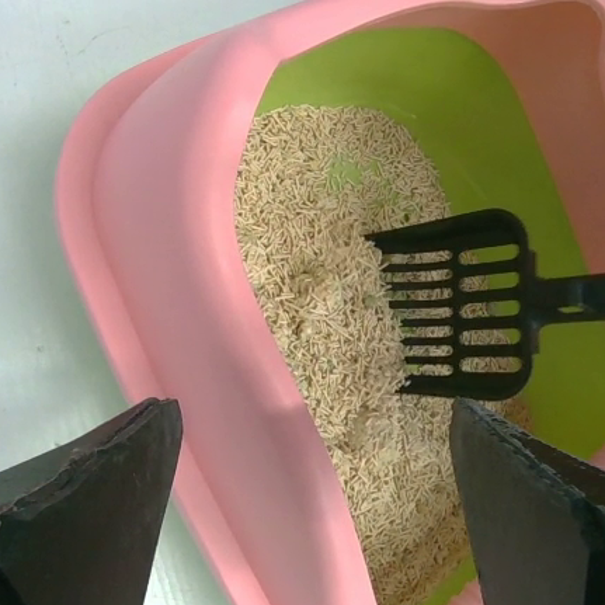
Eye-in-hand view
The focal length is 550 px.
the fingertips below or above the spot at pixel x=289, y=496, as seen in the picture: above
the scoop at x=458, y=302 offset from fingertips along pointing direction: 5.4 in
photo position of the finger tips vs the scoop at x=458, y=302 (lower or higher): lower
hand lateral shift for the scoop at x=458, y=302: 3.2 in to the right
